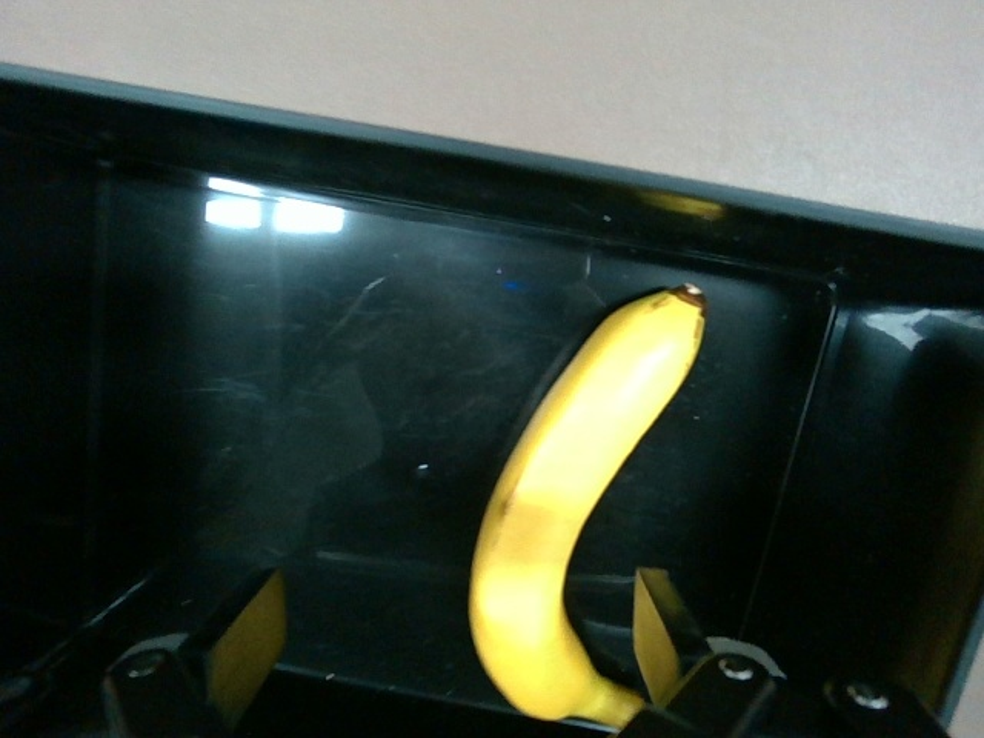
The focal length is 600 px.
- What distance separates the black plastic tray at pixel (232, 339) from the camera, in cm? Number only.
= 24.9
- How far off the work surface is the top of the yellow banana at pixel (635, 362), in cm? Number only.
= 3.7
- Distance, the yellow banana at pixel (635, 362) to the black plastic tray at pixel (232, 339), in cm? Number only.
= 16.5
